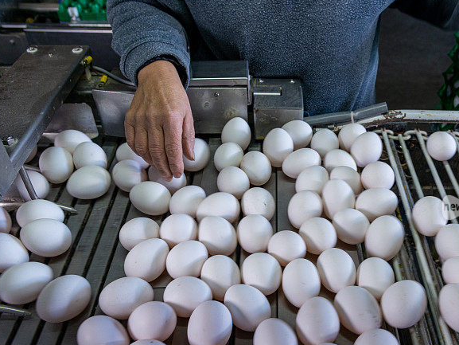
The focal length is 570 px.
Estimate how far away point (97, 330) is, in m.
0.54
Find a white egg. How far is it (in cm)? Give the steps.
Position in the image: (124, 296)
Opposite edges: (99, 307), (150, 285)
Size in the image = sqrt((150 - 99)^2 + (307 - 285)^2) = 56 px
Physical size: about 5.6 cm
Distance = focal length * physical size / size in the image = 570 * 5.6 / 56 = 57.0 cm
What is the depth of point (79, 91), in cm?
74.5
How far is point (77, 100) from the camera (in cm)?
75.6
